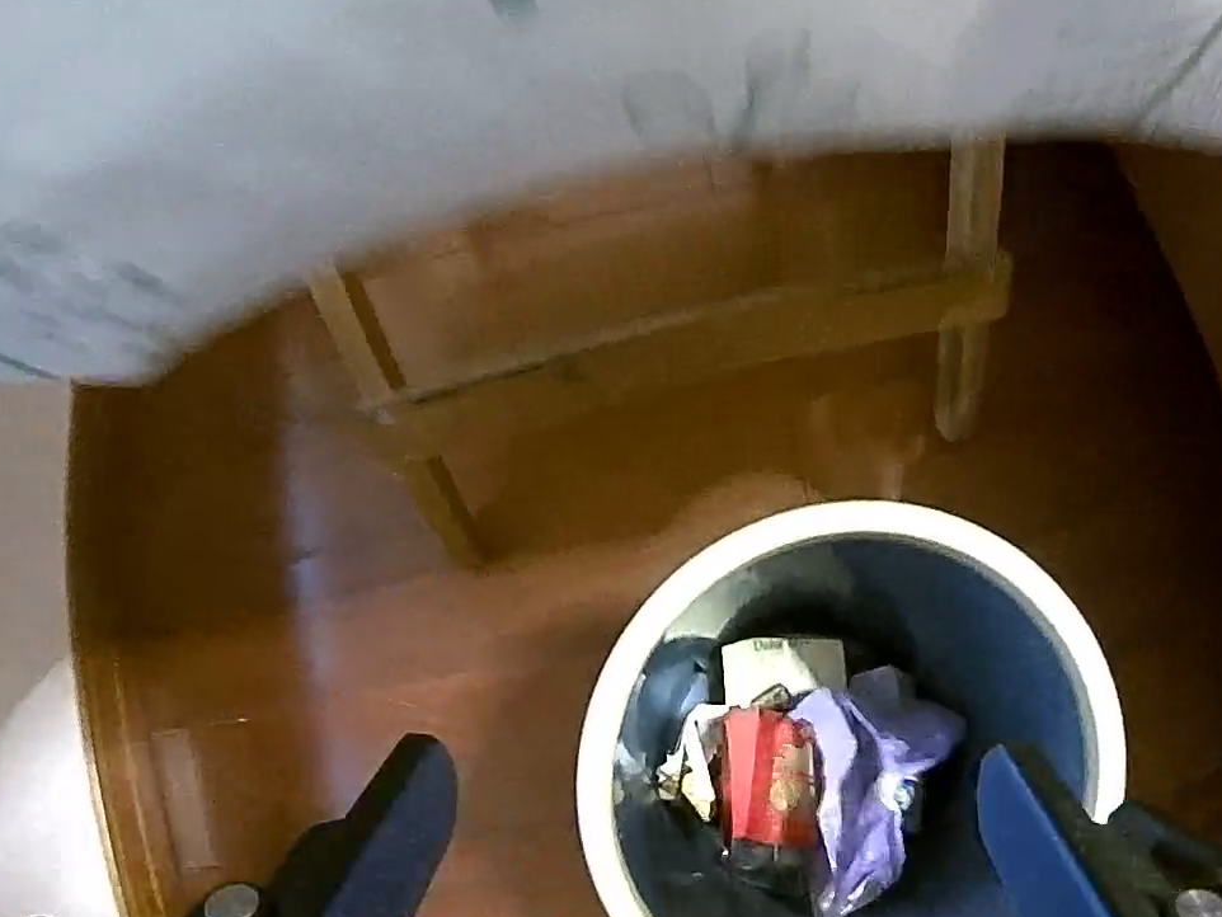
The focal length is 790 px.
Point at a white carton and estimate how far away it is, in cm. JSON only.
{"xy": [789, 662], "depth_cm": 47.3}
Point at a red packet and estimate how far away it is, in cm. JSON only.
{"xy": [776, 783], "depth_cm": 43.2}
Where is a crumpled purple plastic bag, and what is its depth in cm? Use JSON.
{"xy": [872, 789], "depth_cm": 41.2}
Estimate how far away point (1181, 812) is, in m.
0.521
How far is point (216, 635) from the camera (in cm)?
53.7
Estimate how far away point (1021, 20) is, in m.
0.088
